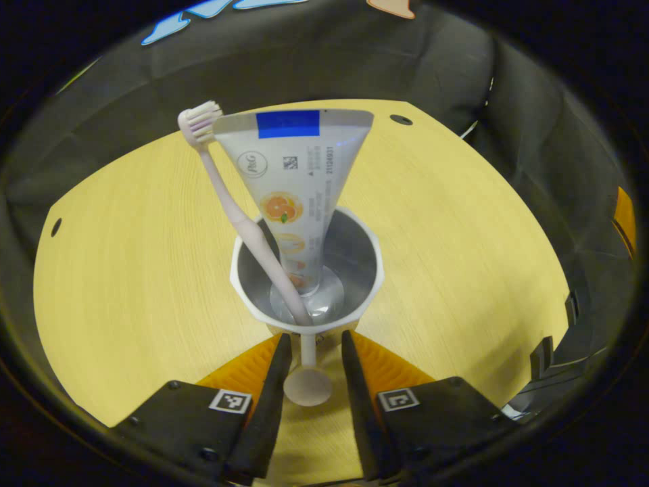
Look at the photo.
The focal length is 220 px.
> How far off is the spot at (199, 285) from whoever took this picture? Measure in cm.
21.8
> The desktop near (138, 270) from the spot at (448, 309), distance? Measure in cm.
41.5
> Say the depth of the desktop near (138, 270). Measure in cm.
21.4
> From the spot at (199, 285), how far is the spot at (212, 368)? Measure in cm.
11.1
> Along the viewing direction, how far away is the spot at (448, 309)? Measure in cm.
22.9
